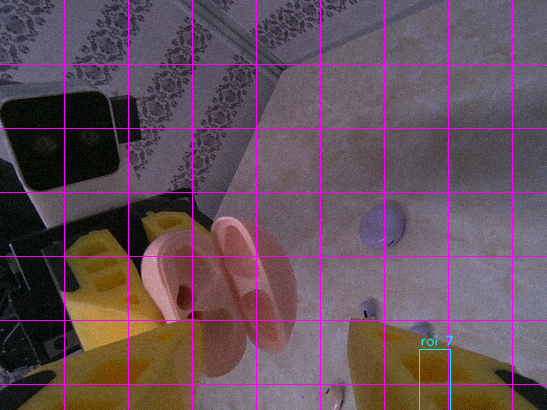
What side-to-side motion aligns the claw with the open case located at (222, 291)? 0.018 meters left.
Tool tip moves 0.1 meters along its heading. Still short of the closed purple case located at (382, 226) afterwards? Yes.
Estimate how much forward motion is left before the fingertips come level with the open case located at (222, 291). Approximately 0.021 meters.
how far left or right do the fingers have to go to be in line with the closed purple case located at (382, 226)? 0.112 meters right.
